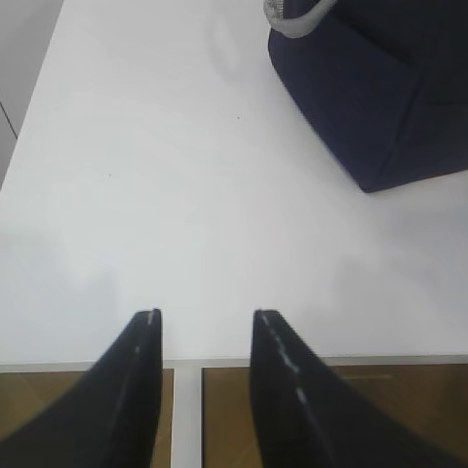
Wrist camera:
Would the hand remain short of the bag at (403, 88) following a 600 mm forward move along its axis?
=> No
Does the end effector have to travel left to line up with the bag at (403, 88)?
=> No
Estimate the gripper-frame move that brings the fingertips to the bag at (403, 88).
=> Right: 138 mm; up: 40 mm; forward: 249 mm
